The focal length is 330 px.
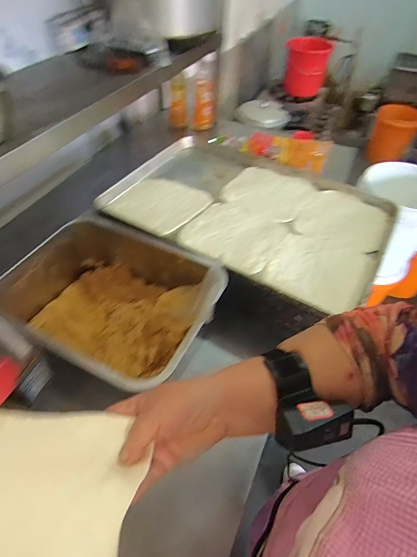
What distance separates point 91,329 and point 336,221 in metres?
0.583

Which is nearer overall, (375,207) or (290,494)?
(290,494)

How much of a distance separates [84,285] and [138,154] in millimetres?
744

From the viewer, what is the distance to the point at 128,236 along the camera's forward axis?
2.100 feet

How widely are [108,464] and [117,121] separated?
1.145 m

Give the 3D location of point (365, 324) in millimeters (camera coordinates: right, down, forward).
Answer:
(159, 46, 336)

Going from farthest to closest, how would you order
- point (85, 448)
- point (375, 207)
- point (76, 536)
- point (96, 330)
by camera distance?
point (375, 207), point (96, 330), point (85, 448), point (76, 536)

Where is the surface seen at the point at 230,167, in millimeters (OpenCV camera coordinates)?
(61, -302, 905)

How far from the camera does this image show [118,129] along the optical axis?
118.1cm

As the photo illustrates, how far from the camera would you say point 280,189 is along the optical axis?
83.9cm

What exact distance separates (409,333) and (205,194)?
588 mm

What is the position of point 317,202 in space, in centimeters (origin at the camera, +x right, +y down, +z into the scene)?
(26.8, -18.6, 81.3)

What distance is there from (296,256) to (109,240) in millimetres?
384

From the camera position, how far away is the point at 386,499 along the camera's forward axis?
23.0 cm

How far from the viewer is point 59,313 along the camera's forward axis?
0.646m

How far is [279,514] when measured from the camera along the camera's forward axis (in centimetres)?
39.6

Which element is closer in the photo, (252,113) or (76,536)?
(76,536)

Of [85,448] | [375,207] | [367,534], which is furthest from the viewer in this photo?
[375,207]

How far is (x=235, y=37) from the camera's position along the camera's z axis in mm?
2062

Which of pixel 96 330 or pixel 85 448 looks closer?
pixel 85 448

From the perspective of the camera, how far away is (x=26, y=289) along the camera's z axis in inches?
24.51

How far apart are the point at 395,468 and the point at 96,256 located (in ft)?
2.088

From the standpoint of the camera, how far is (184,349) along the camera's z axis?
470mm
